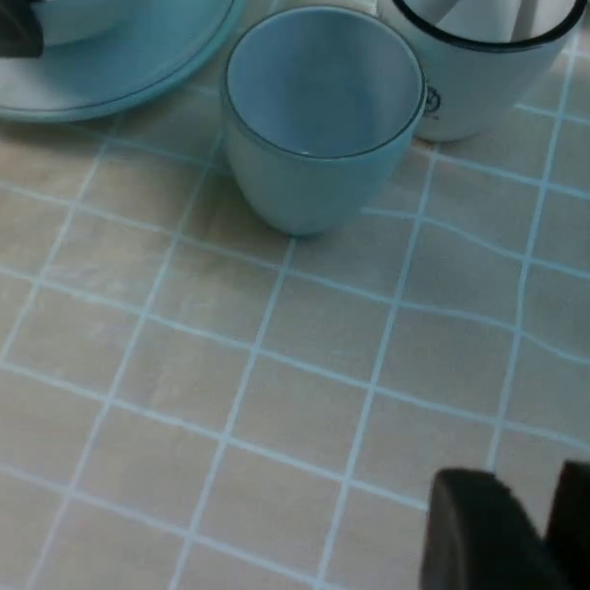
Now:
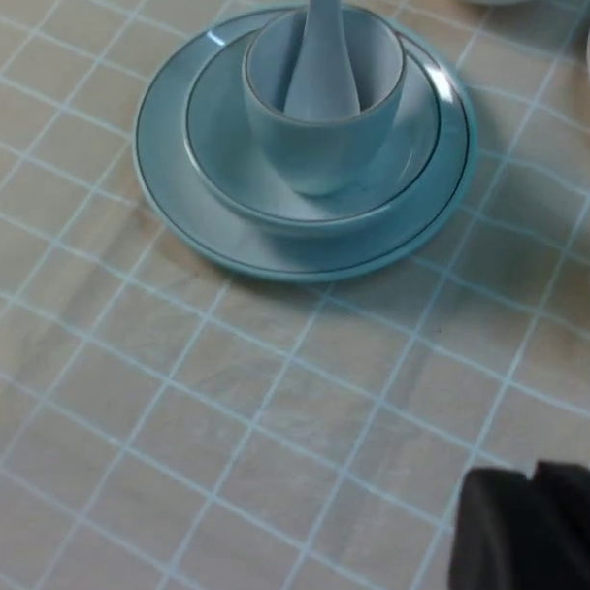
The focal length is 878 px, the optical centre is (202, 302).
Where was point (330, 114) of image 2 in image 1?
out of view
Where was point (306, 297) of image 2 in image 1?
[86, 141]
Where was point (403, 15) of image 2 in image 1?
out of view
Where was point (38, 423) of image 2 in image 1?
out of view
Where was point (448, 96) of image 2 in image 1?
out of view
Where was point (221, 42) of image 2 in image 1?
out of view
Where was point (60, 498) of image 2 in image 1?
out of view
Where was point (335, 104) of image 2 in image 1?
out of view
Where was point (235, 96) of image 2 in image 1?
out of view
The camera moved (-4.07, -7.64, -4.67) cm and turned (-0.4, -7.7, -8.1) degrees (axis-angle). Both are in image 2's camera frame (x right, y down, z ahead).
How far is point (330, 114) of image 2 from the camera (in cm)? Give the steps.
In image 1: out of view, so can't triangulate
Depth: about 40.3 cm
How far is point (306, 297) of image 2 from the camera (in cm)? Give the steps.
In image 1: (86, 141)
Lens distortion: small
With the camera's turn undone = (86, 141) rotated by (0.4, 7.7, 8.1) degrees = (228, 129)
Shift in y = 129 - 297 = -168 px
Pixels from centre = 129 - 302 = -173 px
Depth = (focal length * move down - pixels from centre * move ahead) / shift = (878 * (-7.64) - (-173) * (-4.67)) / (-168) = (-6707.92 - 807.91) / (-168) = -7515.83 / (-168) = 44.7 cm
